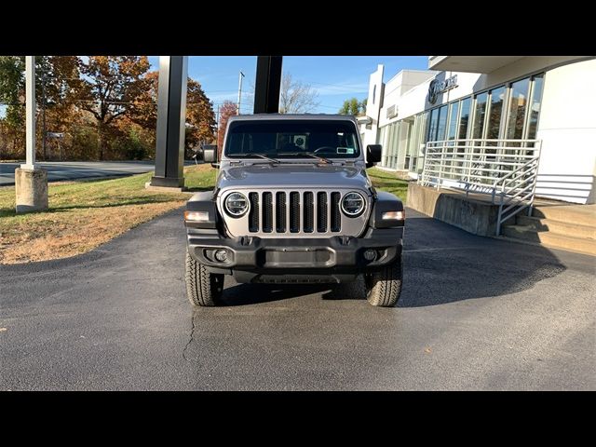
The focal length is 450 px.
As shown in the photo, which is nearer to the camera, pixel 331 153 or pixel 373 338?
pixel 373 338

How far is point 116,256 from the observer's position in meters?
6.81

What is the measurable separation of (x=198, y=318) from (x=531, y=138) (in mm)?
11031

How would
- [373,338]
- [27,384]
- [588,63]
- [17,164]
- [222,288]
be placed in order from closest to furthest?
[27,384] → [373,338] → [222,288] → [588,63] → [17,164]

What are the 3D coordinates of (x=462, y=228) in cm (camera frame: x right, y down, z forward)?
(358, 11, 980)

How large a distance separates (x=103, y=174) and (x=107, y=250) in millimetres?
20495

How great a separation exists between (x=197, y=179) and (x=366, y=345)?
16.5m

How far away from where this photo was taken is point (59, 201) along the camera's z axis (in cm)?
1244

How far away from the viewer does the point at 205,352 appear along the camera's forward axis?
12.2ft

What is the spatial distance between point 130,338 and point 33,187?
26.3ft

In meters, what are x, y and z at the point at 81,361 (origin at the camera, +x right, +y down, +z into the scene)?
(-1.68, 1.07, 3.49)

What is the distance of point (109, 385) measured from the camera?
3152 mm

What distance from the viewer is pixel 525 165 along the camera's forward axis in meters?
8.80

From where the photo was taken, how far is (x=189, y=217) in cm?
416

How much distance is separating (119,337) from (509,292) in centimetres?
446

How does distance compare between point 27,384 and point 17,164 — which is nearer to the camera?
point 27,384

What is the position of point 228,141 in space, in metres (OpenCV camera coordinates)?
(-0.85, -1.01, 5.52)

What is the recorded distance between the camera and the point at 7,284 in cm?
535

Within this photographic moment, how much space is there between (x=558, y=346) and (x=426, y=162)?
11.0m

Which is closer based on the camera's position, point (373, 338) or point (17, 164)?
point (373, 338)

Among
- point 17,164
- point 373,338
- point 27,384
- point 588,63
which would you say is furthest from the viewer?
point 17,164

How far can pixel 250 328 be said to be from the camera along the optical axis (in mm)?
4227

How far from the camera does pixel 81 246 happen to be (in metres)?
7.24
